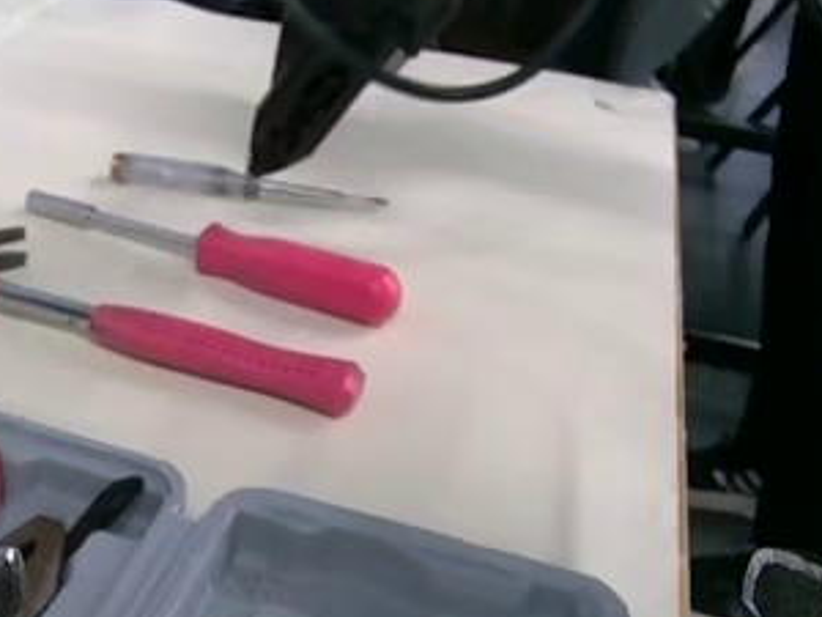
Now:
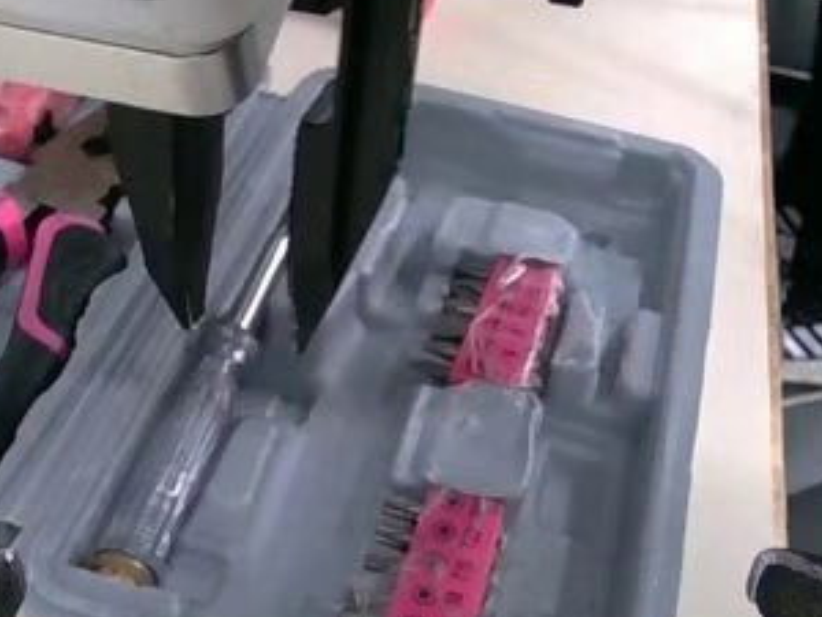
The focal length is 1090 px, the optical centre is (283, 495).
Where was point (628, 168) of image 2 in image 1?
[537, 598]
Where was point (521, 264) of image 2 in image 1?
out of view
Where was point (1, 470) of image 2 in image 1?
out of view
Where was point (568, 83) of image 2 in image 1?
[486, 485]
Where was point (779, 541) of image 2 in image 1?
out of view
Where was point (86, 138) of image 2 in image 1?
out of view
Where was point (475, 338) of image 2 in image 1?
out of view
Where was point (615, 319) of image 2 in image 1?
out of view
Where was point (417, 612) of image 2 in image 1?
out of view
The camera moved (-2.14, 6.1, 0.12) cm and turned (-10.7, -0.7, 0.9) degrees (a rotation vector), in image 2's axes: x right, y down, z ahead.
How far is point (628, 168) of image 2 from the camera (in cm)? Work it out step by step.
In image 1: (537, 598)
Lens distortion: small
Corrected for the turn = (537, 598) rotated by (10.7, 0.7, -0.9) degrees = (551, 390)
Disparity in y = 390 - 168 = 222 px
Pixels from centre = 390 - 495 = -105 px
Depth = (focal length * move down - pixels from centre * move ahead) / disparity = (1090 * 6.1 - (-105) * 0.12) / 222 = (6649 - (-12.6)) / 222 = 6661.6 / 222 = 30.0 cm
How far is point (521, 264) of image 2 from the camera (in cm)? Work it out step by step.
In image 1: out of view, so can't triangulate
Estimated depth ~ 26.8 cm
